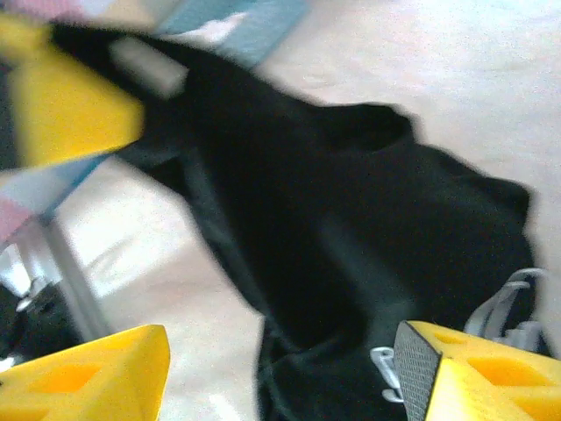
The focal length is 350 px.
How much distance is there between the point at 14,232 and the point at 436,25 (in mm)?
827

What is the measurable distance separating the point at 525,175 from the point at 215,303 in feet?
1.165

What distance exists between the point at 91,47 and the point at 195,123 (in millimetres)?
48

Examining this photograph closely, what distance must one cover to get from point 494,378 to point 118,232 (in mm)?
558

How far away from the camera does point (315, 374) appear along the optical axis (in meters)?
0.281

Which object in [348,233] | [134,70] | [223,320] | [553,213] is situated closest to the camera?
[134,70]

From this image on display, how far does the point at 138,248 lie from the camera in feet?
1.662

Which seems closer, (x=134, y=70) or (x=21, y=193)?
(x=134, y=70)

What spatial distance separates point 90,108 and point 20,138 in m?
0.025

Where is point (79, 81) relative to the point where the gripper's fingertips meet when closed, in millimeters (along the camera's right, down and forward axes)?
(-72, -82, 30)

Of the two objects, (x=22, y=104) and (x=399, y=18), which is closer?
(x=22, y=104)

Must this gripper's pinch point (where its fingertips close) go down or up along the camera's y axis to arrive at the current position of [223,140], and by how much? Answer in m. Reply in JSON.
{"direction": "up", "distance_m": 0.067}

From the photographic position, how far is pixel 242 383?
34.9 centimetres

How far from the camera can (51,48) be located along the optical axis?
13.0 cm

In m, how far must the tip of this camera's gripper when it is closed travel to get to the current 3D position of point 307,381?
0.220

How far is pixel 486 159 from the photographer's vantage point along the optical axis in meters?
0.358

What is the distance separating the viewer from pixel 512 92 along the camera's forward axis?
382 mm

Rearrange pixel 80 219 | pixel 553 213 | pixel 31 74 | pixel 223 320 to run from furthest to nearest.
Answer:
pixel 80 219, pixel 223 320, pixel 553 213, pixel 31 74

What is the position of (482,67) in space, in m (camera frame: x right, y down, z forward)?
(0.250, -0.176, 0.414)

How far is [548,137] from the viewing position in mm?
343

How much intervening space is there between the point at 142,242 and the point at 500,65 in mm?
526

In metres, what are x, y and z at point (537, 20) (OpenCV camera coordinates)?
(0.316, -0.231, 0.414)

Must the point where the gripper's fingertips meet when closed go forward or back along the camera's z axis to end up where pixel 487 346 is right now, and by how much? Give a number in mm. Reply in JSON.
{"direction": "back", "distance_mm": 19}

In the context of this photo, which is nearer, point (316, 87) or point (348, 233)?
point (348, 233)

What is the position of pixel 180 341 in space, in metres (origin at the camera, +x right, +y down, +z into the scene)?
(-0.113, 0.152, 0.402)

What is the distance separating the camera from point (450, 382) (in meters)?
0.065

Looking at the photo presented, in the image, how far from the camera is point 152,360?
8.3 centimetres
